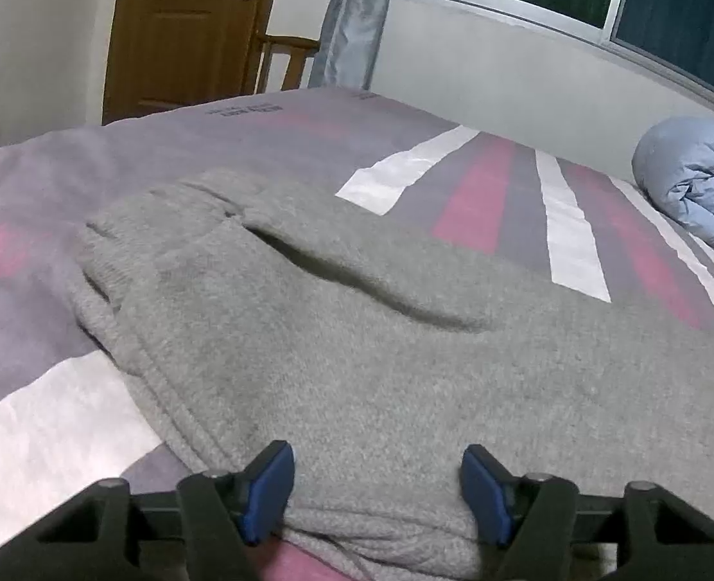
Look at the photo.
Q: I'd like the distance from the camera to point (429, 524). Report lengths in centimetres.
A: 12.4
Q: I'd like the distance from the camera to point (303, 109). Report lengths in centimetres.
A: 77.7
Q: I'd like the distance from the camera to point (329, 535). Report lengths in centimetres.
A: 12.3
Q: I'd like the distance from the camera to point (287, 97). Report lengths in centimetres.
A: 85.8
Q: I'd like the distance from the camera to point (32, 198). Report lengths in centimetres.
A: 28.8
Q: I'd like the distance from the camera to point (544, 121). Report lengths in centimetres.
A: 153.9
